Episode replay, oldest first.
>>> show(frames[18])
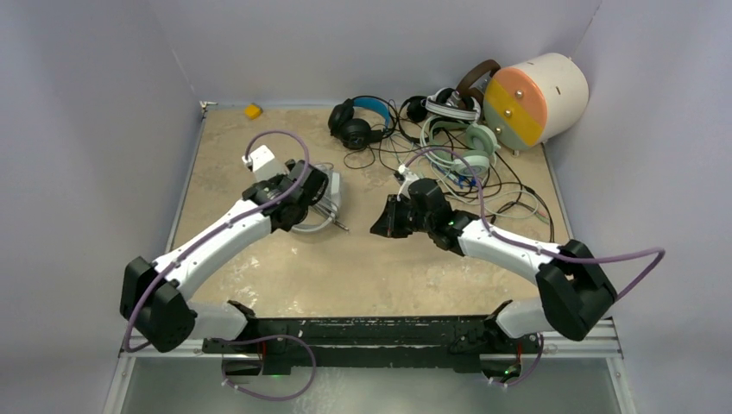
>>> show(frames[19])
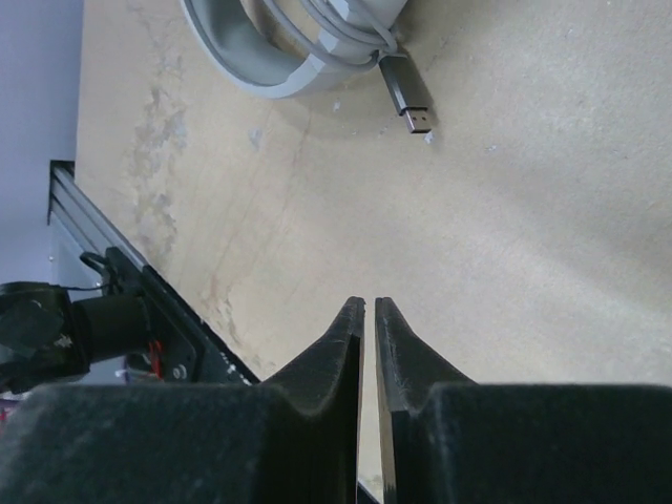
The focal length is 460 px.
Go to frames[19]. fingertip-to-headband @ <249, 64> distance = 0.200 meters
